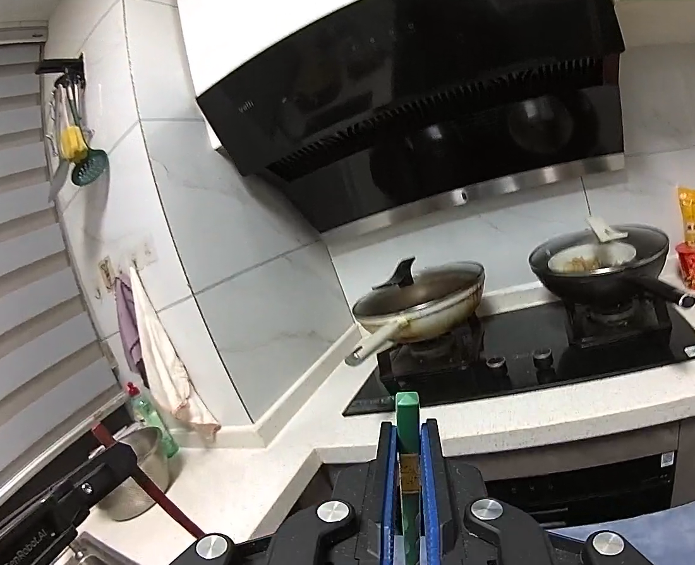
> which is nearer, the spot at 208,411 or the spot at 335,59
The spot at 335,59.
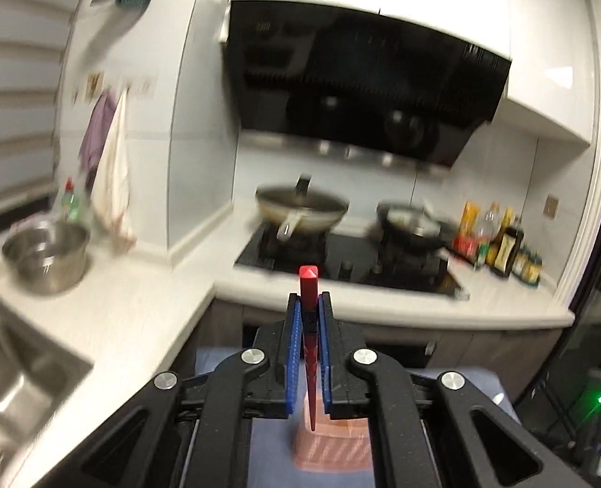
> which is nearer, the spot at 200,102 or the pink slotted utensil basket located at 332,445
The pink slotted utensil basket located at 332,445.
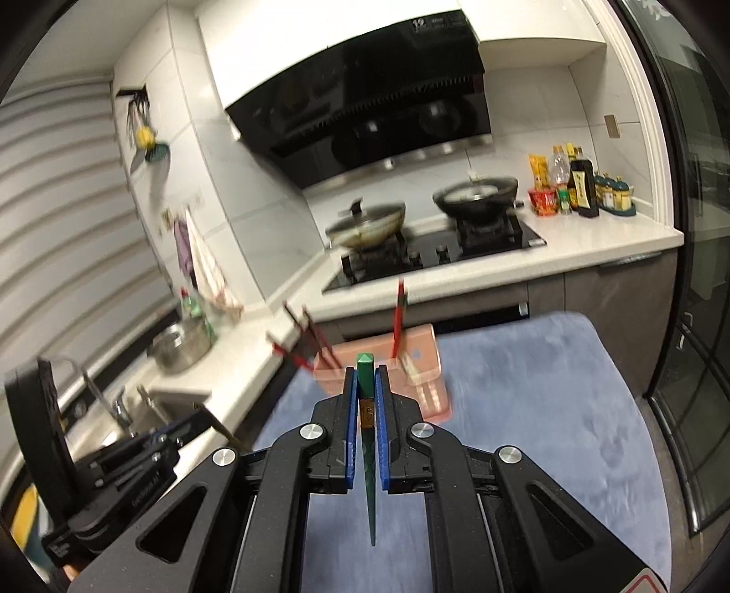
> which is nearer, the spot at 323,309 or the spot at 338,146
The spot at 323,309.
